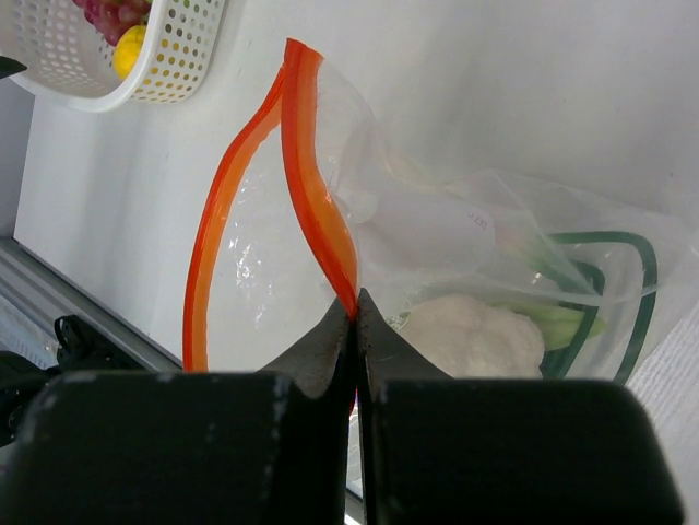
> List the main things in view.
Clear bag, cauliflower-like item, white basket, fruit, white table, black gripper
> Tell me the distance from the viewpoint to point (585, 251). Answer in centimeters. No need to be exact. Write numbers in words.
twenty-eight centimetres
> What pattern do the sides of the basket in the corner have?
Its sides are covered in rows of small holes.
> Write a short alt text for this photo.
A dark gripper holds the orange edge of a clear plastic bag over a white table, with a basket of fruit in the corner.
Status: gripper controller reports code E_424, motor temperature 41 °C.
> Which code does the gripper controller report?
E_424
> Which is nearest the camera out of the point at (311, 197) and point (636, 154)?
the point at (311, 197)
